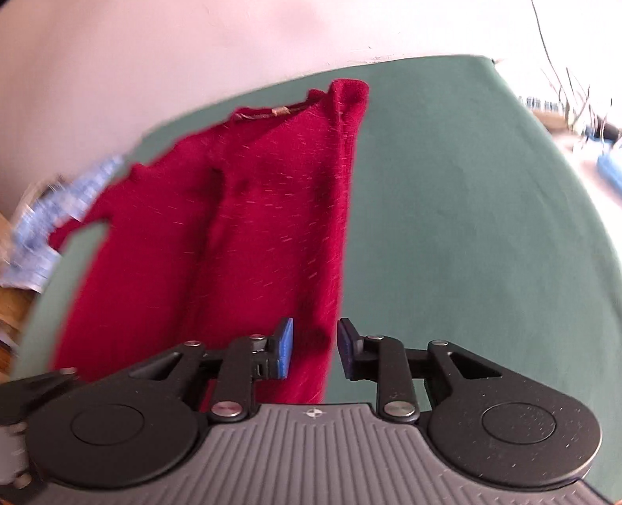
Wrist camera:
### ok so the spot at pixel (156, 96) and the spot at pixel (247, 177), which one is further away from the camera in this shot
The spot at pixel (156, 96)

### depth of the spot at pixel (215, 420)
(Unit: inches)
About 2.1 inches

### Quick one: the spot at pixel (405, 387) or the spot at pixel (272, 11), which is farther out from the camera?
The spot at pixel (272, 11)

